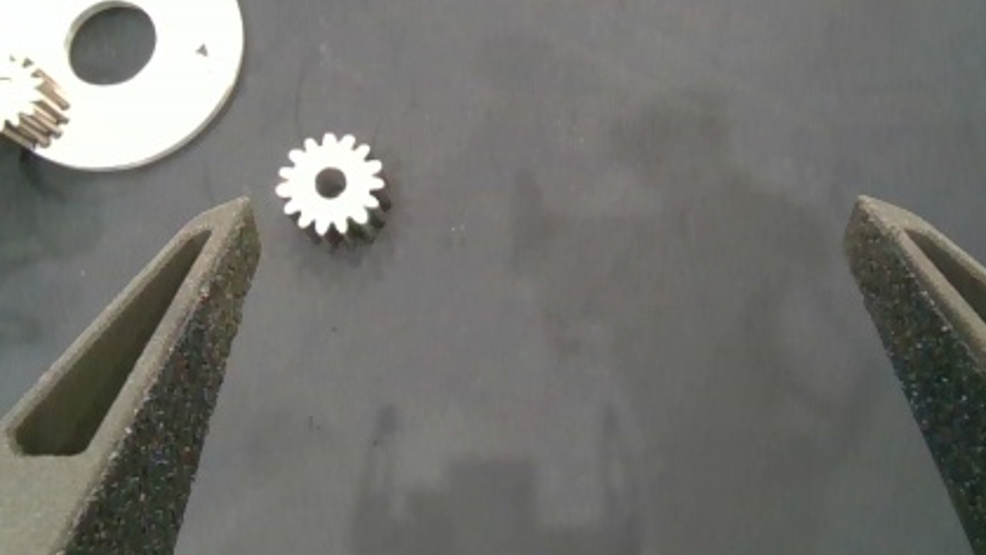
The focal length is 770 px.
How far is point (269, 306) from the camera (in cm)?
37.6
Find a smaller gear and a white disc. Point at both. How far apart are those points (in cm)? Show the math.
Smaller gear: pixel (12, 102), depth ≈ 36.2 cm
White disc: pixel (137, 116), depth ≈ 39.0 cm
Difference across the image ≈ 4.7 cm
Depth difference = 39.0 - 36.2 = 2.8 cm
Distance = √(difference across the image² + depth difference²) = √(4.7² + 2.8²) = 5.5 cm
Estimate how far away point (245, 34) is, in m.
0.409
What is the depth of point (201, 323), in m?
0.100
